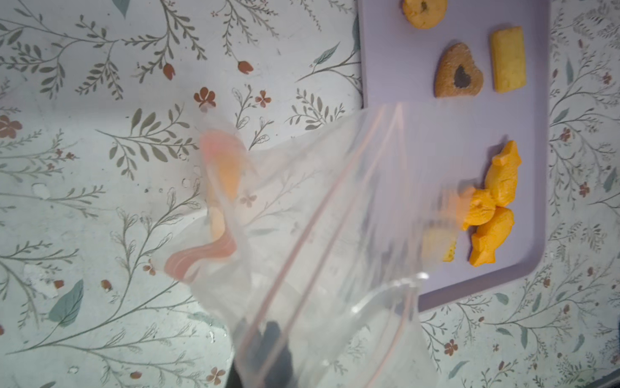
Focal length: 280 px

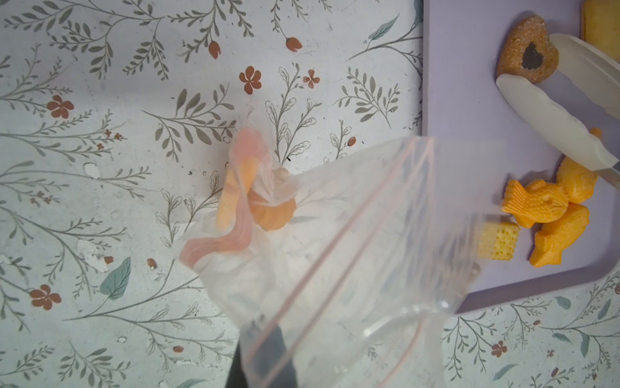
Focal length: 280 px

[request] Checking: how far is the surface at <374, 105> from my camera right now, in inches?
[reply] 8.9 inches
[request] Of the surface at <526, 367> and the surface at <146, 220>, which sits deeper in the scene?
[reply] the surface at <526, 367>
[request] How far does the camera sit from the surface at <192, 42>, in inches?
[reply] 6.9 inches
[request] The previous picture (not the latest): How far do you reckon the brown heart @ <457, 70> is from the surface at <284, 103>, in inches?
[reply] 6.6 inches
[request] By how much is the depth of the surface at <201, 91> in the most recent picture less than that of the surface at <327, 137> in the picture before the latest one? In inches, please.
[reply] 2.2 inches
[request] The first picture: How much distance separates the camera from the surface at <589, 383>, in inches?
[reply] 17.9 inches
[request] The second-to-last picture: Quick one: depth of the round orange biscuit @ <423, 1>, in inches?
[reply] 9.8 inches
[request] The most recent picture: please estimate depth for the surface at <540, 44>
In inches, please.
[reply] 9.7 inches
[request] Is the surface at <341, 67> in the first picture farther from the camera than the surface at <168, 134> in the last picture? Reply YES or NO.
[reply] YES
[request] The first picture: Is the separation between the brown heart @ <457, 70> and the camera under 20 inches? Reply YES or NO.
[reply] YES
